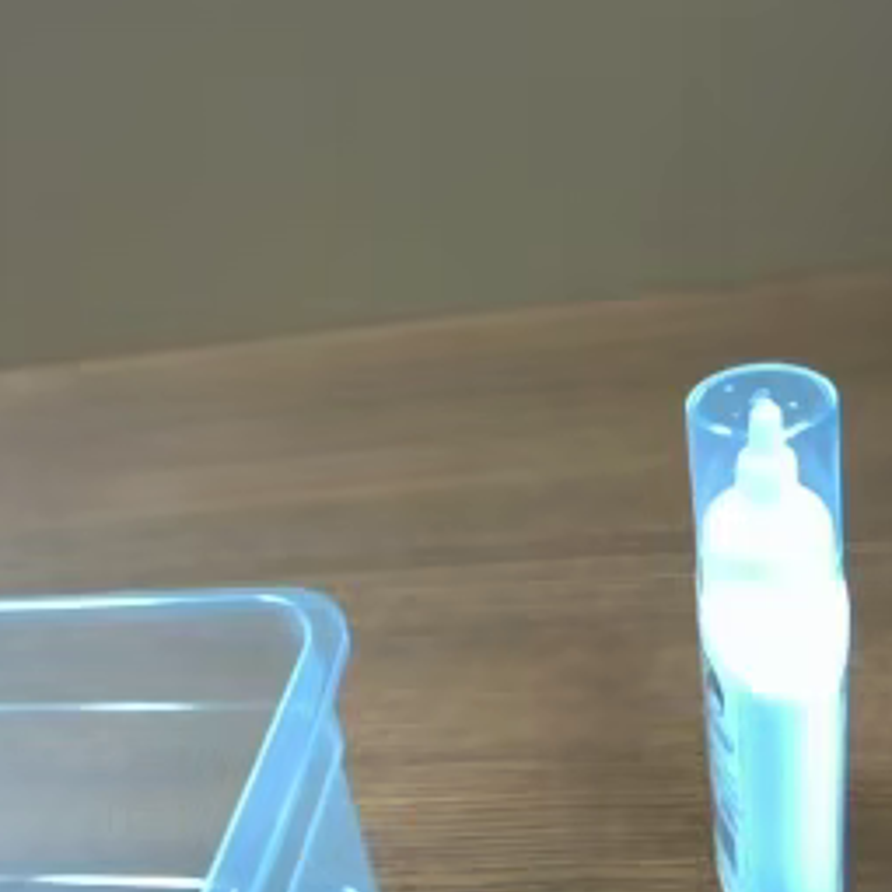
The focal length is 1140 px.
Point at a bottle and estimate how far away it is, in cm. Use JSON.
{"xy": [788, 862], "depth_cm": 25.0}
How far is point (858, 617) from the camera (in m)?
0.367
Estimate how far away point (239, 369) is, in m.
0.613
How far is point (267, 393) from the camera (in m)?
0.582
